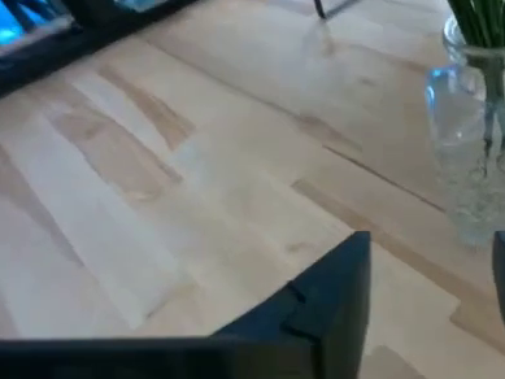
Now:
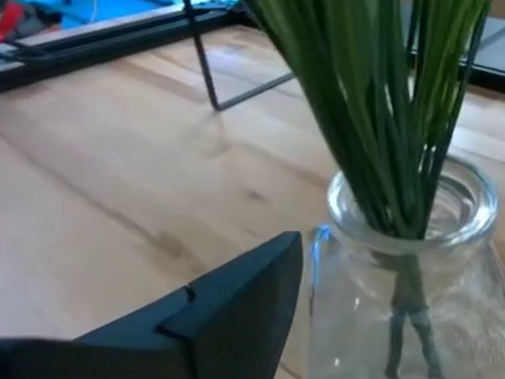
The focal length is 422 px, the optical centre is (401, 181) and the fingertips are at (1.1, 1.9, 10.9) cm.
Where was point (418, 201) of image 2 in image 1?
[501, 32]
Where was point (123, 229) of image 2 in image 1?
[275, 112]
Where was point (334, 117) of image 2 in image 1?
out of view
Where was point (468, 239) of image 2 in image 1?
out of view
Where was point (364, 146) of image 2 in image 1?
out of view
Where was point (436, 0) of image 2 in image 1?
out of view
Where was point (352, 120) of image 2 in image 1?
out of view
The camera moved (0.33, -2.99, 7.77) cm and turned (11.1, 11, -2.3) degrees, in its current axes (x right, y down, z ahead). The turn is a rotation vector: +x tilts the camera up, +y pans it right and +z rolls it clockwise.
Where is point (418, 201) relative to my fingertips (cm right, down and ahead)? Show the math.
Same point in image 1: (501, 32)
Lens distortion: small
Corrected for the turn = (501, 32) rotated by (-11.1, -11, 2.3) degrees = (419, 124)
Disparity in y = 124 - 201 = -77 px
Pixels from centre = 124 - 181 = -57 px
Depth = (focal length * move down - pixels from centre * move ahead) / disparity = (422 * (-2.99) - (-57) * 7.77) / (-77) = (-1261.78 - (-442.89)) / (-77) = -818.89 / (-77) = 10.6 cm
Right of the camera = (x - centre x) * depth / focal length = (418 - 401) * 10.6 / 422 = 0.4 cm
Down from the camera = (y - centre y) * depth / focal length = (201 - 181) * 10.6 / 422 = 0.5 cm
Offset = (right, down, depth) - fingertips = (0.4, 0.5, 10.6) - (1.1, 1.9, 10.9) = (-0.7, -1.4, -0.3) cm
Between the fingers? maybe
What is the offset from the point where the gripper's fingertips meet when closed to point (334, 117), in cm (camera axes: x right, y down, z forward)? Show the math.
Same point in image 1: out of view, so can't triangulate
Estimated depth ≈ 9.0 cm
Right of the camera = (x - centre x) * depth / focal length = (334 - 401) * 9.0 / 422 = -1.4 cm
Down from the camera = (y - centre y) * depth / focal length = (117 - 181) * 9.0 / 422 = -1.4 cm
Offset = (right, down, depth) - fingertips = (-1.4, -1.4, 9.0) - (1.1, 1.9, 10.9) = (-2.5, -3.3, -1.9) cm
Between the fingers? no
